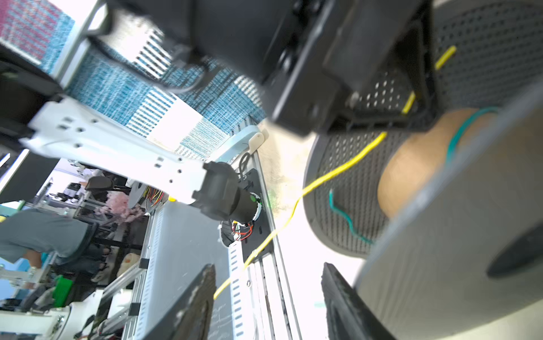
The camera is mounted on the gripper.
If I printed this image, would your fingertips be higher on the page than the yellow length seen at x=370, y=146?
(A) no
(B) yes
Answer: (A)
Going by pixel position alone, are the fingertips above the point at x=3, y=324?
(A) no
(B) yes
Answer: (B)
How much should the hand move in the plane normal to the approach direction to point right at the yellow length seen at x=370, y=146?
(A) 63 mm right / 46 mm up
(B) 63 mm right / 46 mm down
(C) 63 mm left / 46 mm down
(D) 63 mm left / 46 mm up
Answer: (A)
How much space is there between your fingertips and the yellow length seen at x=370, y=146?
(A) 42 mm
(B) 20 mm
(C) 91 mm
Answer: (C)
